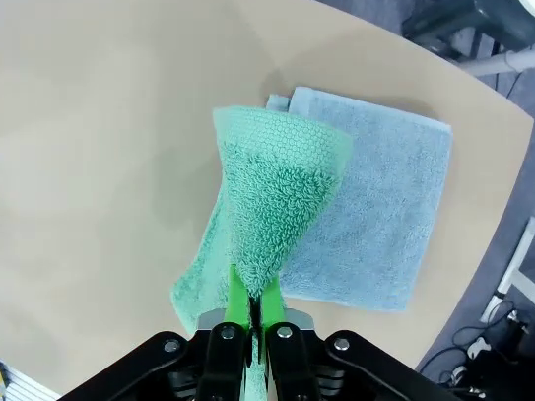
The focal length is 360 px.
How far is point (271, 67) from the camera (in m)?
0.314
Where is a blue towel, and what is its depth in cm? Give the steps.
Pixel: (357, 258)
Opposite edges: (331, 301), (363, 101)
Size in pixels = sqrt((363 - 331)^2 + (301 - 101)^2) = 203 px
Real size: about 18.8 cm
Distance from the camera = focal length * real size / size in pixels = 360 * 18.8 / 203 = 33.3 cm
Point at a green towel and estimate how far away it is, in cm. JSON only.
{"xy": [283, 160], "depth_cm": 13.3}
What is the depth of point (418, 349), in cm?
36.7
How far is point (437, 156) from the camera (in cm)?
29.3
